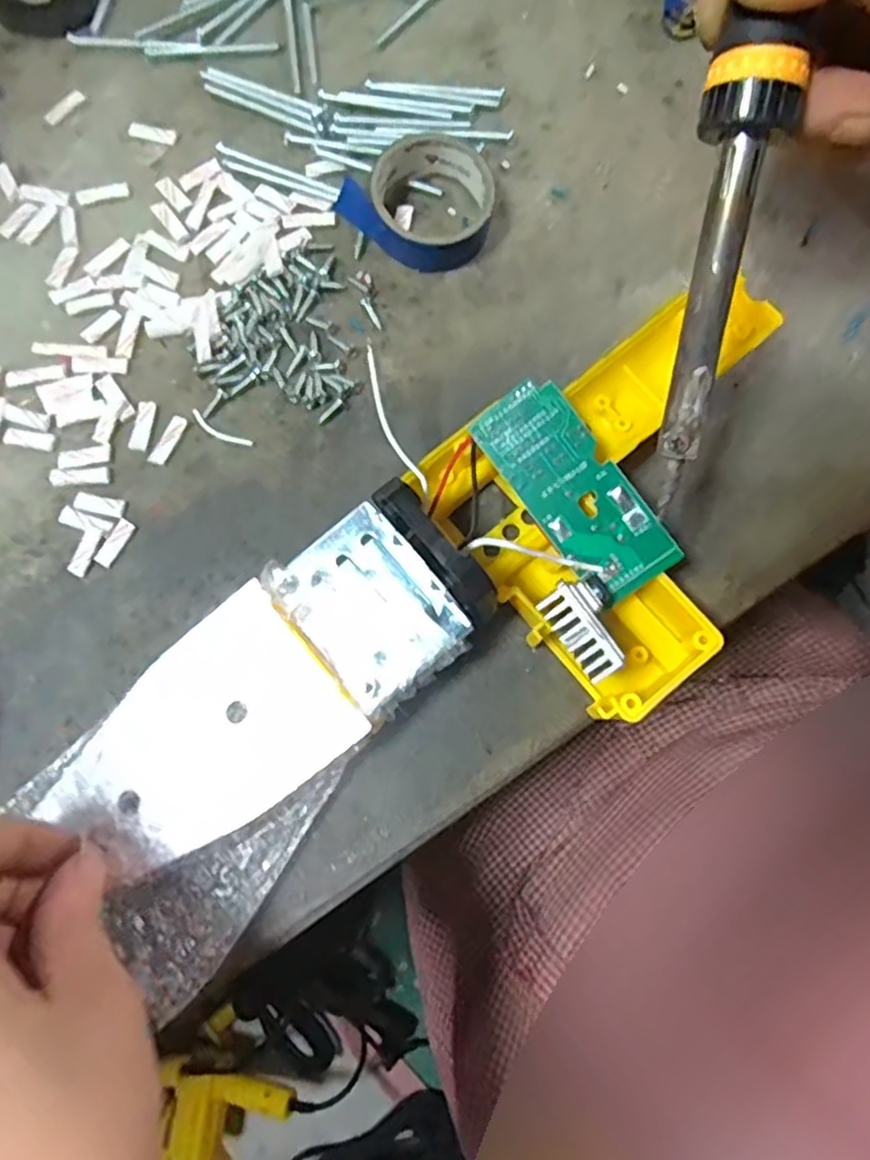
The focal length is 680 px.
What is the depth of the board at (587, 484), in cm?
23.5
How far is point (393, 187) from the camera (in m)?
0.27
